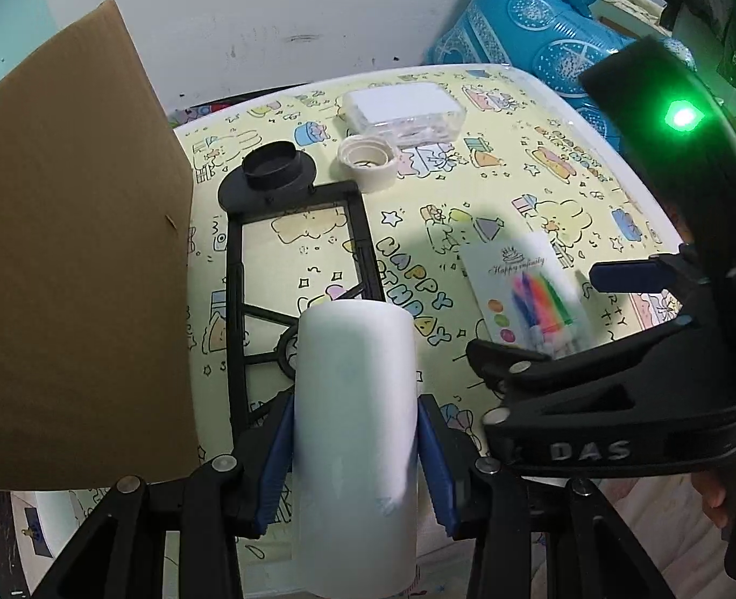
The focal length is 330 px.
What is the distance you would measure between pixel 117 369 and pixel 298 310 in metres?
0.107

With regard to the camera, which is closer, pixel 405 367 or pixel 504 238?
pixel 405 367

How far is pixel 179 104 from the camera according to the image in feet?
1.752

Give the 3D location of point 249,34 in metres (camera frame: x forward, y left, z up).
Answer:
(0.448, 0.213, 0.506)

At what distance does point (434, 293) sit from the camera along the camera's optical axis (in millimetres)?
192

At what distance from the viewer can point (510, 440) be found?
0.316ft

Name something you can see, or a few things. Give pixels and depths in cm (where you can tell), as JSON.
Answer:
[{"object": "white lid", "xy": [368, 158], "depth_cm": 23.6}, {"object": "white paper roll", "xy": [355, 424], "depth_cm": 9.5}, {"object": "clear plastic box", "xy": [403, 106]}, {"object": "candle pack", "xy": [527, 295], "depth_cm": 19.3}]

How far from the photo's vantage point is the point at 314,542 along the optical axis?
81 millimetres

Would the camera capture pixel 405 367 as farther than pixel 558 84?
No

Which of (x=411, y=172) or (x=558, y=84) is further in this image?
(x=558, y=84)

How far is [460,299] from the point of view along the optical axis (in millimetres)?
191

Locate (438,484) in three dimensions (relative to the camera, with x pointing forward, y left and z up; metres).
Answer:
(0.078, -0.020, -0.049)

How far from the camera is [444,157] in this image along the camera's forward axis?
0.247 metres

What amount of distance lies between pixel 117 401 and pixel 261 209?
156 mm

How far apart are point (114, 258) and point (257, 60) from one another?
0.629m

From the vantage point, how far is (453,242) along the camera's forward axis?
21.0 centimetres

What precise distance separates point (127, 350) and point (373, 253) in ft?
0.468

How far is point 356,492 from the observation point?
0.086m
